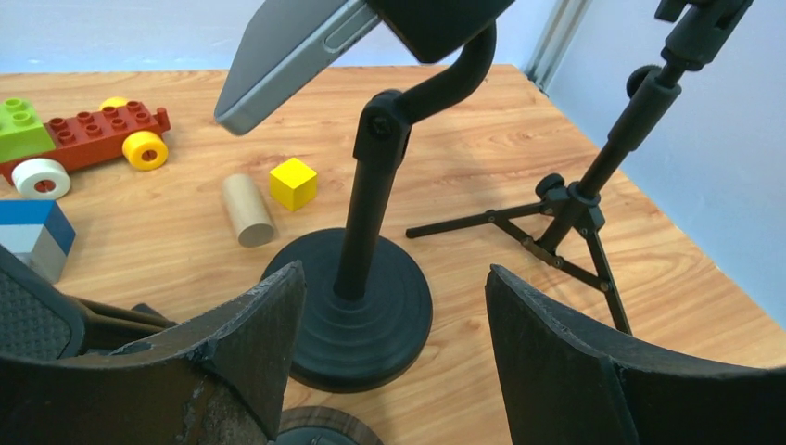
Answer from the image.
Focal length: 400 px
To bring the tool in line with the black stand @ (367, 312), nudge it left.
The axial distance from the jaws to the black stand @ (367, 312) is 3.2 centimeters.
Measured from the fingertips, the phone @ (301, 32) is 8.7 centimeters away.
